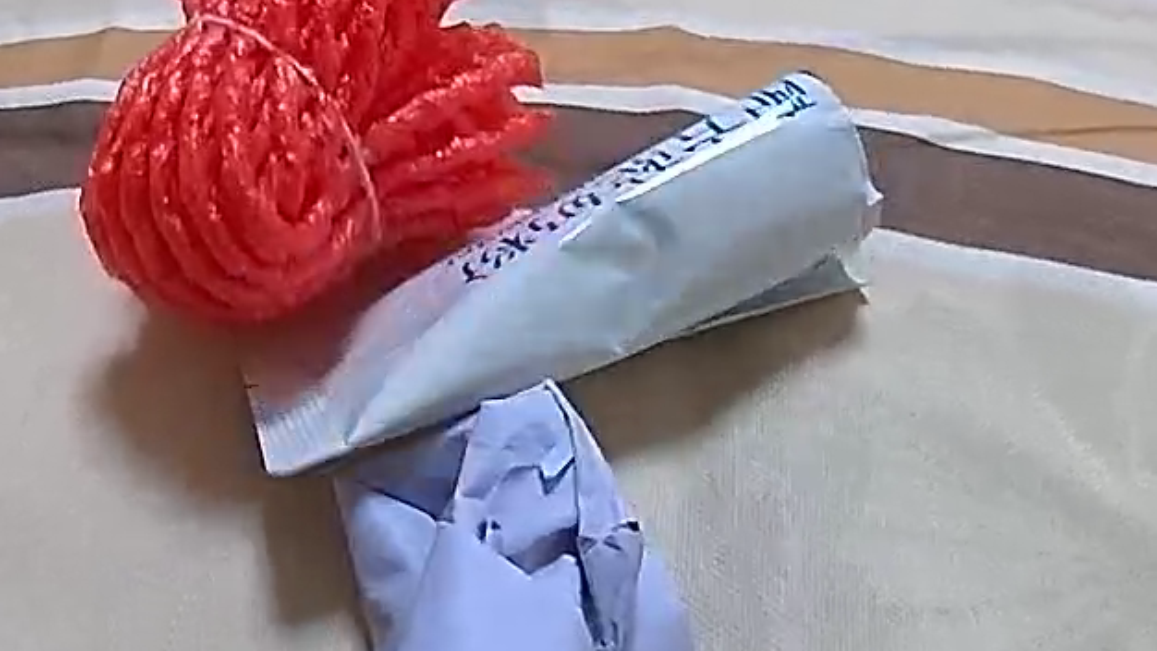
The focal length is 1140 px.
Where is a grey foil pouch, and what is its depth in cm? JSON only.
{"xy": [616, 283], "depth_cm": 14.3}
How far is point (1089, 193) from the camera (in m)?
0.189
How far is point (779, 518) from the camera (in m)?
0.148
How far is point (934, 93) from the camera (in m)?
0.207
